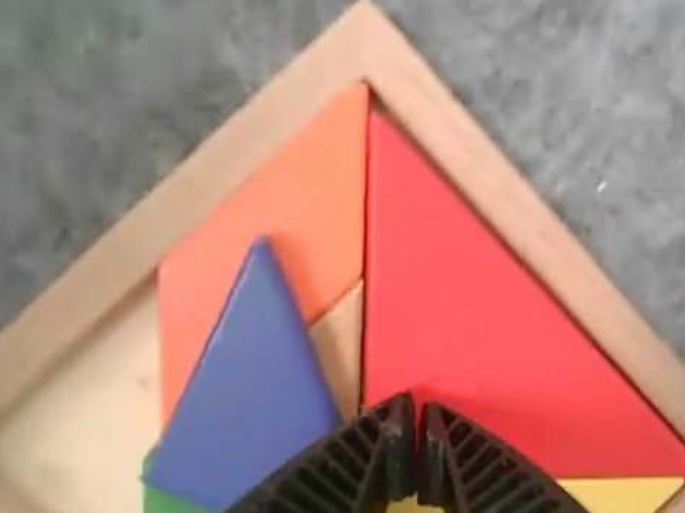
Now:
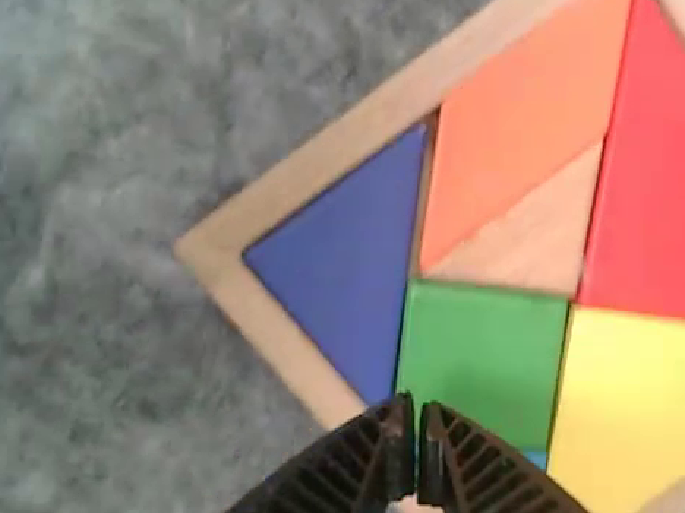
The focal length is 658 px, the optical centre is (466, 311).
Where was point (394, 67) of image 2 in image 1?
[113, 222]
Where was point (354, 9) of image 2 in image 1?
[55, 163]
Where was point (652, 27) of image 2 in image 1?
[395, 153]
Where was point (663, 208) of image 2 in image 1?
[441, 351]
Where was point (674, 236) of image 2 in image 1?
[458, 381]
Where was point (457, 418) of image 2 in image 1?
on the gripper
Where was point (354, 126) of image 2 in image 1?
[65, 298]
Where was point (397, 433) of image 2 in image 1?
on the gripper
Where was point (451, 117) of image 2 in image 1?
[175, 277]
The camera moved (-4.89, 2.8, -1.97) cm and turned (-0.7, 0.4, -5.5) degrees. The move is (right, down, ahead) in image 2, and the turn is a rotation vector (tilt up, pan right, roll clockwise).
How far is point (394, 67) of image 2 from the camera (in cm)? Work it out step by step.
Match in image 1: (113, 222)
Lens distortion: small
Without the rotation = (113, 222) rotated by (0.7, -0.4, 5.5) degrees = (117, 180)
Parallax in x = 117 - 394 = -277 px
Pixels from centre = 117 - 466 = -349 px
Depth = (focal length × move right - pixels from centre × move ahead) / parallax = (658 × (-4.89) - (-349) × (-1.97)) / (-277) = (-3217.62 - 687.53) / (-277) = -3905.15 / (-277) = 14.1 cm
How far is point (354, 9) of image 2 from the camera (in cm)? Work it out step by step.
Match in image 1: (55, 163)
Lens distortion: small
Without the rotation = (55, 163) rotated by (0.7, -0.4, 5.5) degrees = (64, 115)
Parallax in x = 64 - 354 = -290 px
Pixels from centre = 64 - 466 = -402 px
Depth = (focal length × move right - pixels from centre × move ahead) / parallax = (658 × (-4.89) - (-402) × (-1.97)) / (-290) = (-3217.62 - 791.94) / (-290) = -4009.56 / (-290) = 13.8 cm
